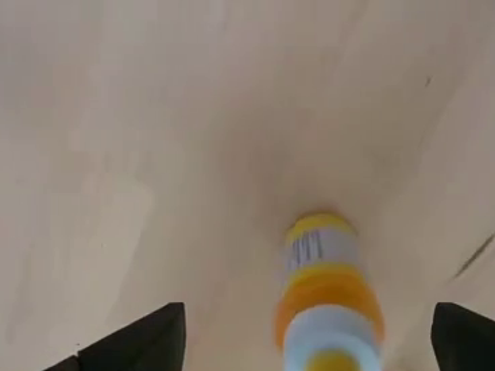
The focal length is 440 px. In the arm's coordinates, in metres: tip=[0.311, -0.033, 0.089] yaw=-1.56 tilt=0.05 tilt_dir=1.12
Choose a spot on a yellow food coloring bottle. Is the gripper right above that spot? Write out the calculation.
Yellow food coloring bottle: at (324, 317)
Where the gripper would land: (291, 248)
Offset right in the image ≈ 0.008 m
Offset up in the image ≈ -0.005 m
Image right, in the arm's axes = (cos(yaw), sin(yaw)) = (cos(-1.56), sin(-1.56)) = (0.011, -1.000)
Image up, in the arm's axes = (-sin(yaw), cos(yaw)) = (1.000, 0.011)
Move = offset right × image right + offset up × image up = 0.008 × (0.011, -1.000) + (-0.005) × (1.000, 0.011) = (-0.005, -0.008) m
New position = tip + move = (0.311, -0.033) + (-0.005, -0.008) = (0.306, -0.041) m
Distance to move = √((-0.005)² + (-0.008)²) = 0.009 m
Lined up (within 0.02 m)? 0.009 < 0.02, so yes
